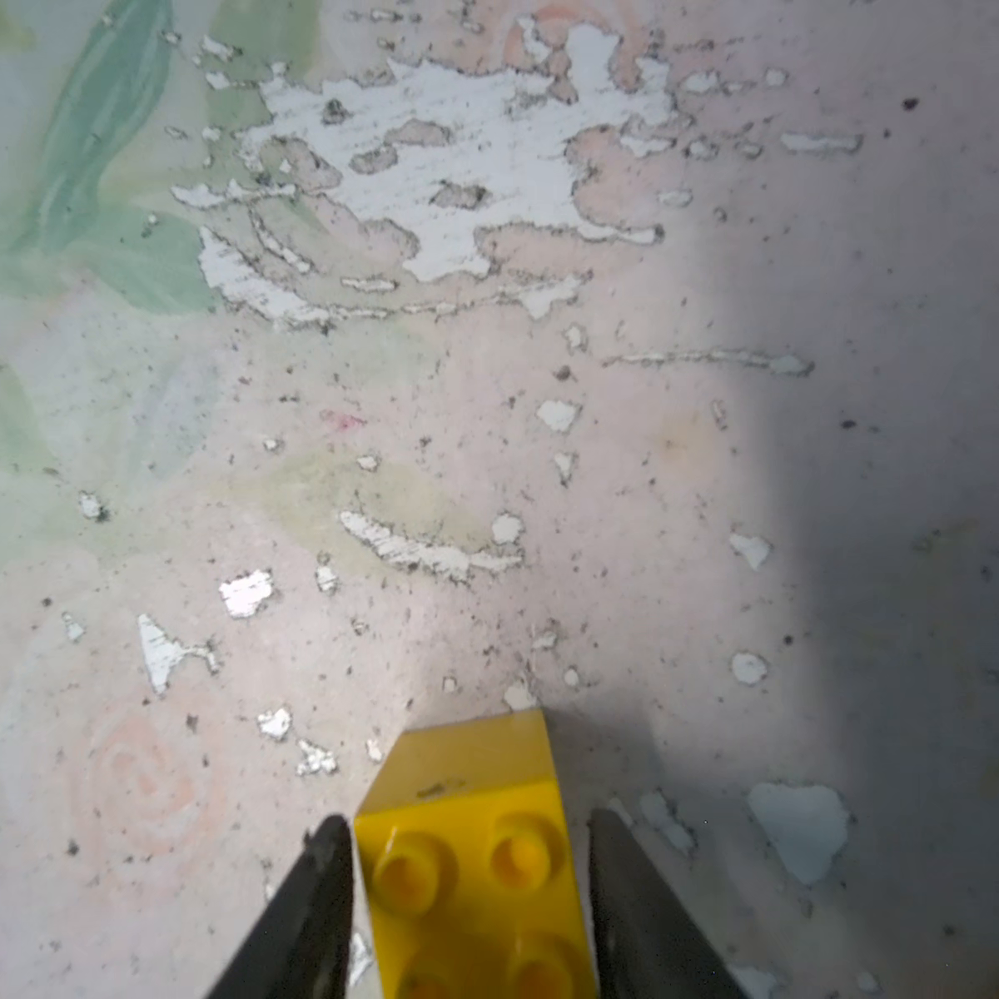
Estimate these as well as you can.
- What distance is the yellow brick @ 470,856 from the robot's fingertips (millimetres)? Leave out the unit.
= 15
